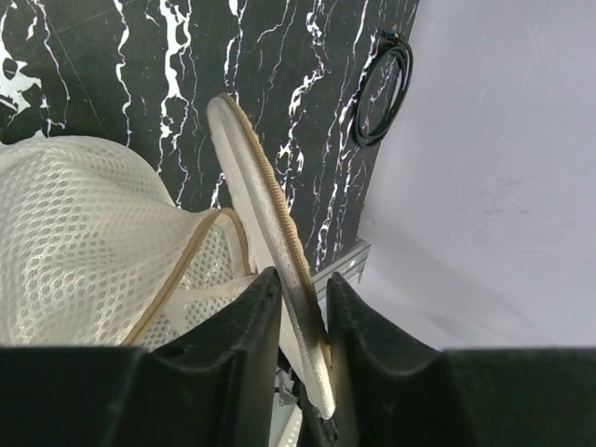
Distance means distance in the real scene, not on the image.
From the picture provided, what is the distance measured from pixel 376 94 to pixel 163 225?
41.4cm

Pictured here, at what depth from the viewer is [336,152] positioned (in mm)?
519

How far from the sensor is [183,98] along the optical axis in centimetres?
29.3

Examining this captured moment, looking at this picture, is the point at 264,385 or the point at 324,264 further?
the point at 324,264

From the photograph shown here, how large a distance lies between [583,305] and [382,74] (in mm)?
436

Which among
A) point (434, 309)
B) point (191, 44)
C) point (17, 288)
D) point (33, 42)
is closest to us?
point (17, 288)

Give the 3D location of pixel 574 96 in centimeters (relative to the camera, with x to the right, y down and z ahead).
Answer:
(35.9, -16.5, 50.9)

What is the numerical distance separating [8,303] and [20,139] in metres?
0.10

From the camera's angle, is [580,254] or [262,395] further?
[580,254]

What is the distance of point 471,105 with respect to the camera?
1.921 ft

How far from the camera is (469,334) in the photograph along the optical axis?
0.68 meters

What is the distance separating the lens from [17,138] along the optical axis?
0.22 m

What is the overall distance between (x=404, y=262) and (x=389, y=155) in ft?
0.62

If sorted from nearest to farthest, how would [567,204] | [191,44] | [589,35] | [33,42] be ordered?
[33,42], [191,44], [589,35], [567,204]

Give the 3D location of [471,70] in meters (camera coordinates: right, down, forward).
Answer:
(0.251, -0.221, 0.574)

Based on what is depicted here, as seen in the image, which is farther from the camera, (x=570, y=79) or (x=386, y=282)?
(x=386, y=282)

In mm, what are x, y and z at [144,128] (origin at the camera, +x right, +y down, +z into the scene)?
(-104, -65, 277)

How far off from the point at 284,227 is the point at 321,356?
0.04 meters

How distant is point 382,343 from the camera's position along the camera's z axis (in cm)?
7.9

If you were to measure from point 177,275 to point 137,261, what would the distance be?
0.064 ft

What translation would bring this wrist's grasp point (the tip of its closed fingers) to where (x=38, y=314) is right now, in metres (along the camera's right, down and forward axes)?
(-0.110, 0.019, 0.020)

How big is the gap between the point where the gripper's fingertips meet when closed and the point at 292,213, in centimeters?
34.2

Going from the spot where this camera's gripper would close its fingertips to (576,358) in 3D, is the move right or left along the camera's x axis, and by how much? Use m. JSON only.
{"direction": "right", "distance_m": 0.022}

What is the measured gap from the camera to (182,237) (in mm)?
212

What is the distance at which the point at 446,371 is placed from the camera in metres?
0.03

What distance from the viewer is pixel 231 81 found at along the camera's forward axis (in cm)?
32.4

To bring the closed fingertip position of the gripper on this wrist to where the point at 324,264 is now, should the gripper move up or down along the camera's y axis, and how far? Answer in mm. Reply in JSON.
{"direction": "down", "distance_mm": 44}
